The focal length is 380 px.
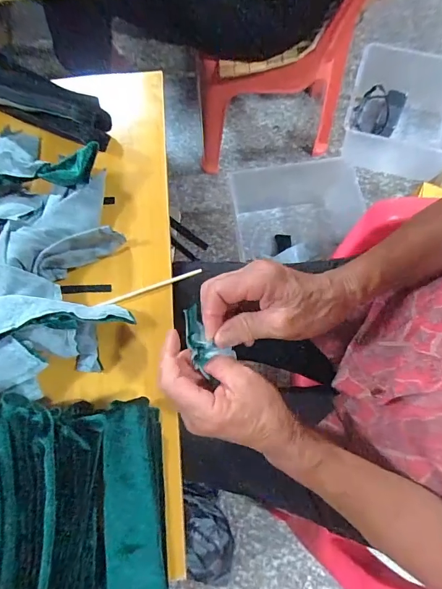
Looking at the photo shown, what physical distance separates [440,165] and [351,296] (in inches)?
35.48

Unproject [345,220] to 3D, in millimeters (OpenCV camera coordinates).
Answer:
(341, -202, 1055)

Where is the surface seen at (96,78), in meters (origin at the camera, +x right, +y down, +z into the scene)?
(-0.168, -0.289, 0.512)

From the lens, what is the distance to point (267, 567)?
2.454 ft

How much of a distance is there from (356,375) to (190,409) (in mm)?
180

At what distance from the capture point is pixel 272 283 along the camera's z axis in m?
0.297

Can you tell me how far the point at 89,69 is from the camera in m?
1.069

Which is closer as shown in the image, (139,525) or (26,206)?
(139,525)

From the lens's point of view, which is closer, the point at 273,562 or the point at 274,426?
the point at 274,426

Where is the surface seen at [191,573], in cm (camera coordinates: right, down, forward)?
(-5.7, 54.7, 71.6)

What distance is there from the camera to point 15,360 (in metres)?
0.344

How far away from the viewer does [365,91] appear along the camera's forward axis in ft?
3.569

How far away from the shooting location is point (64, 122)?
439 millimetres

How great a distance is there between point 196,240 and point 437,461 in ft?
2.076

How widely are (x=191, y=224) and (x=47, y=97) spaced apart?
573 mm

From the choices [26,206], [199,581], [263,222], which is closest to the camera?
[26,206]

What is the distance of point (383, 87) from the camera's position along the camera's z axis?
1.083 meters

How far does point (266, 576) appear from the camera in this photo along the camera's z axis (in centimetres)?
74.3

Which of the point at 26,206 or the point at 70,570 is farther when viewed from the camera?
the point at 26,206

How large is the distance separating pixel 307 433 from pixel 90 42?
111.7 centimetres

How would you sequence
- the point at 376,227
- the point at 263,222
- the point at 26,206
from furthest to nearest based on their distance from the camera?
the point at 263,222 → the point at 376,227 → the point at 26,206

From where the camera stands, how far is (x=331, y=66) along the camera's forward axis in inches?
32.21

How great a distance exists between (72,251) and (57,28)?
866 millimetres
